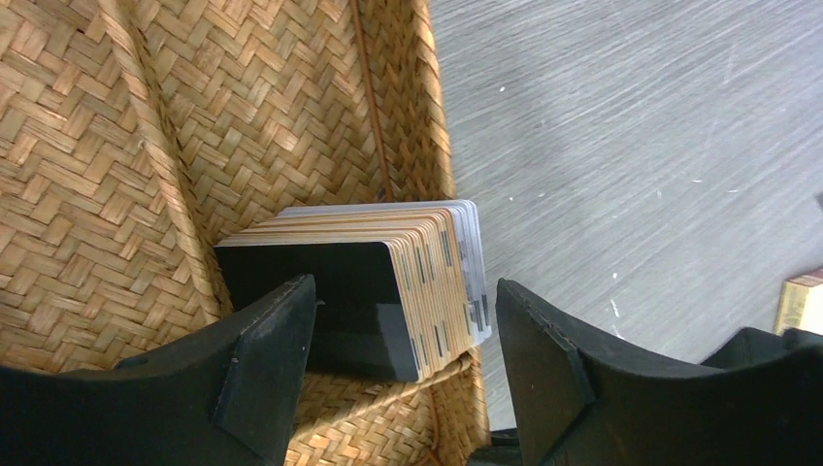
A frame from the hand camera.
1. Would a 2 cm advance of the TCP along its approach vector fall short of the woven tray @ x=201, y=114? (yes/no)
Yes.
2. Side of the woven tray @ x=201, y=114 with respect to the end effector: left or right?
Left.
